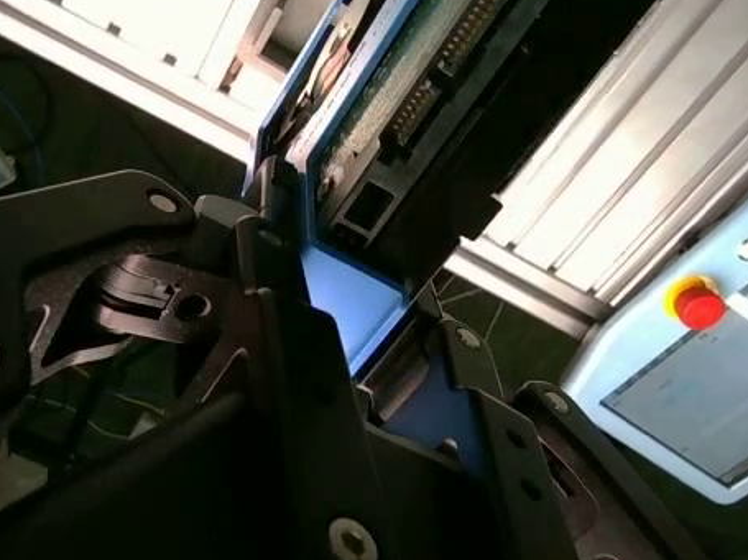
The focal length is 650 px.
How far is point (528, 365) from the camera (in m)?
1.584
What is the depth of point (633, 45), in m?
0.409
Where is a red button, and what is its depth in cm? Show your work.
Location: (699, 306)
Edge pixels: (680, 295), (718, 321)
Apparent size = √((718 − 680)² + (321 − 295)²) = 46 px
Actual size ≈ 3.1 cm
Distance = focal length × actual size ÷ apparent size = 650 × 3.1 ÷ 46 = 43.8 cm
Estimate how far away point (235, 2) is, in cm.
40.6
